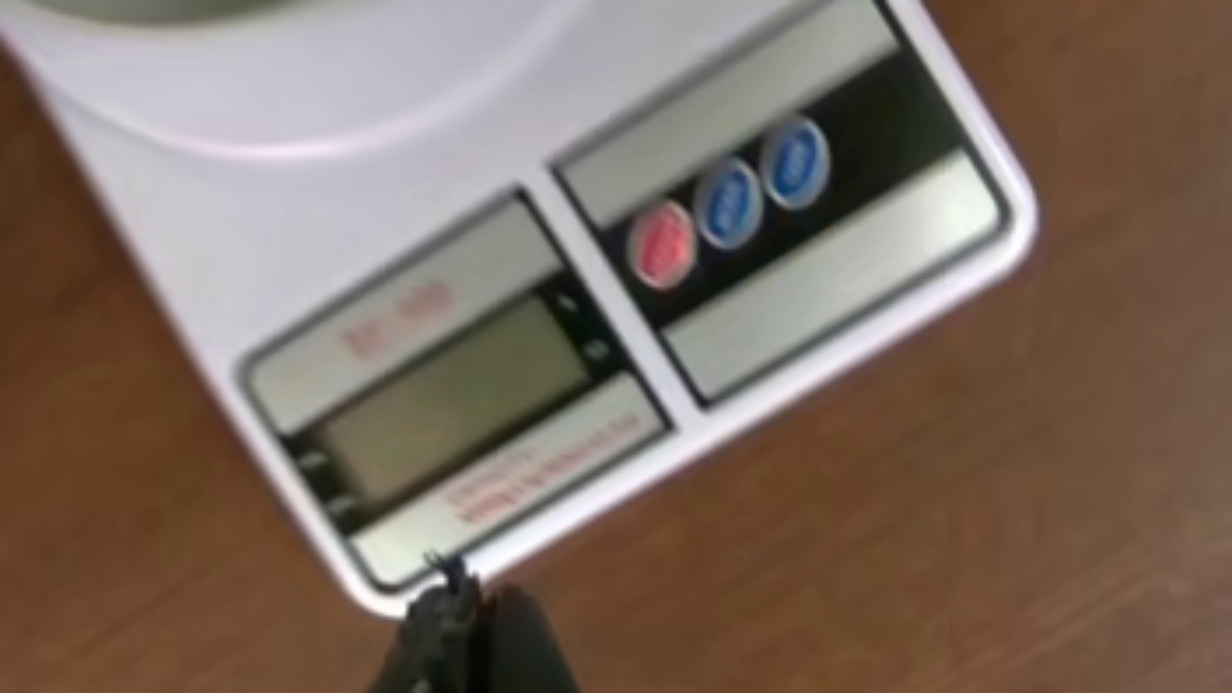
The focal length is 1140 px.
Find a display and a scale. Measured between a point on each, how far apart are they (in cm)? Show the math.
Display: at (509, 369), depth: about 21.9 cm
Scale: at (523, 250), depth: about 21.7 cm
Gap in the image plane: about 2.3 cm
Depth gap = 21.9 - 21.7 = 0.2 cm
Total distance = sqrt(gap in the image plane^2 + depth gap^2) = sqrt(2.3^2 + 0.2^2) = 2.3 cm
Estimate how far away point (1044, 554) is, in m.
0.222
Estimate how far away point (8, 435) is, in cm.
25.5
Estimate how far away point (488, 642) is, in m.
0.080
